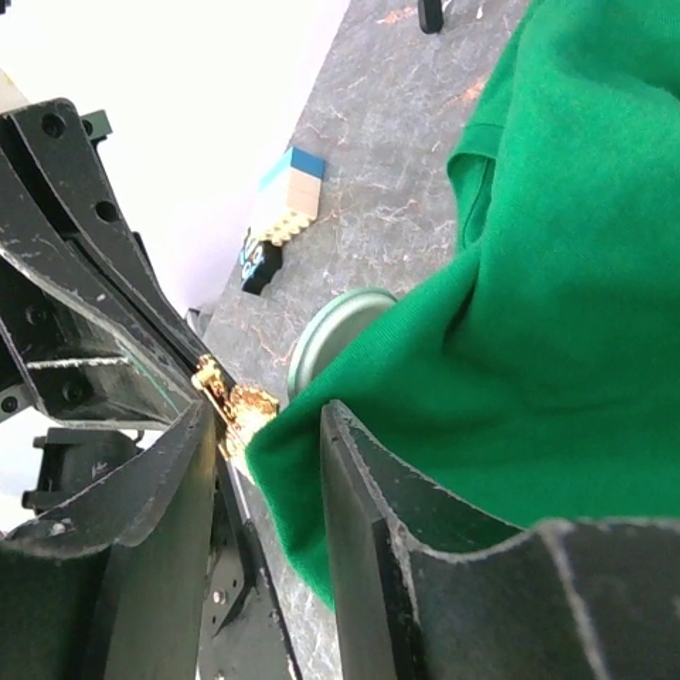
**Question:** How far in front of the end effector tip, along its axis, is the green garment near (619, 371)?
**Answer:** 1.6 cm

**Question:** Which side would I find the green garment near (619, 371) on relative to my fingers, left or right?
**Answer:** right

